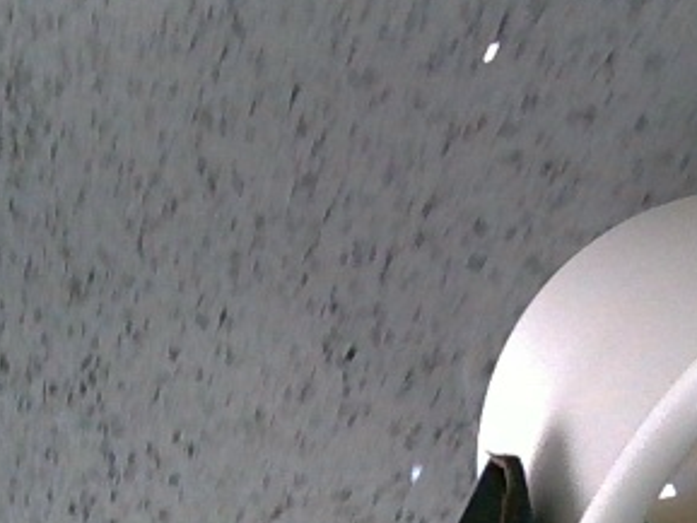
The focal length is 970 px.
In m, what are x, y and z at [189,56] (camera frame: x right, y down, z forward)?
(-0.031, -0.041, 0.197)

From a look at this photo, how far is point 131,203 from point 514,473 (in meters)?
0.125

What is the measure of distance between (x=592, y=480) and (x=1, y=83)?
162 mm

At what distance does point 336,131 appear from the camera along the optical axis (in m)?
0.194

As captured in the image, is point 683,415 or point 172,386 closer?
point 683,415

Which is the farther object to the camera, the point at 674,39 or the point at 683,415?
the point at 674,39

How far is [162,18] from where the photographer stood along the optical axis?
0.647 feet

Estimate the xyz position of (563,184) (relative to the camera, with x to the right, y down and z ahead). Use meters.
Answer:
(0.043, -0.015, 0.191)

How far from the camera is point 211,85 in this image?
19.6 cm

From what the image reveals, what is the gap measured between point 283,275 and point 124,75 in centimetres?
5.1

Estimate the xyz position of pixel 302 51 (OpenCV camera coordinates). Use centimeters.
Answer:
(-0.9, -4.2, 19.5)

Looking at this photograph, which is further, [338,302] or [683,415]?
[338,302]

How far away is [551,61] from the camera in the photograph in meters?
0.190

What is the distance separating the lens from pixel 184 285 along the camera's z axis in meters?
0.196

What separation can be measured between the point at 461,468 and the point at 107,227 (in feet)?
0.281

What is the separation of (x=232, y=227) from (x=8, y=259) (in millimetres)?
45

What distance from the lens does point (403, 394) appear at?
19.4 cm

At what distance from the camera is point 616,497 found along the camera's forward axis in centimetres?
7.1

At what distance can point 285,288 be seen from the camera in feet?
0.639

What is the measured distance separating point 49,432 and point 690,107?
0.145m

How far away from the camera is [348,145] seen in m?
0.194
